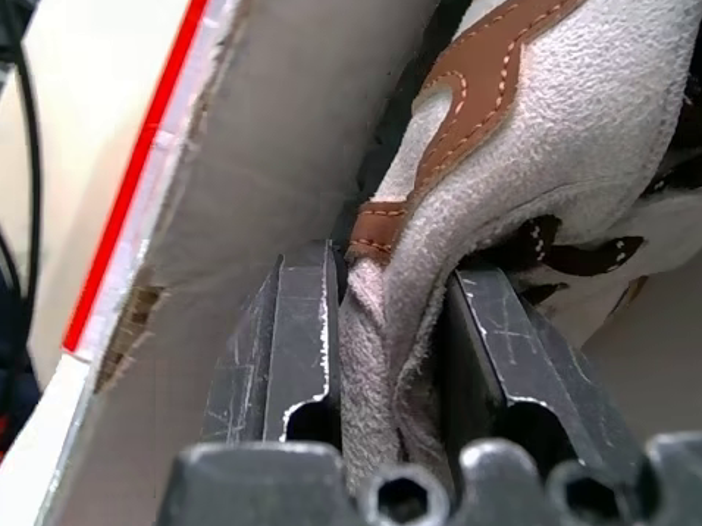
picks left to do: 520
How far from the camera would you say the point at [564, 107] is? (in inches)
3.0
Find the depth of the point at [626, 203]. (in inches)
3.1
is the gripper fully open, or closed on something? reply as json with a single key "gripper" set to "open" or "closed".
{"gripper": "closed"}
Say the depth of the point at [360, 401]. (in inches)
3.0
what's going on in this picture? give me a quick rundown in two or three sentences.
a dark metal gripper has a soft, light grey item with brown trim between its two jaws. it looks to be inside or right by a cardboard box, whose worn edge runs along the left. past that edge there's a red stripe, a pale surface and a black cable.
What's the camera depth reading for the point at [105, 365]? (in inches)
3.6
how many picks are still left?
520 picks left
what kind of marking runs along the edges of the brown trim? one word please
stitching
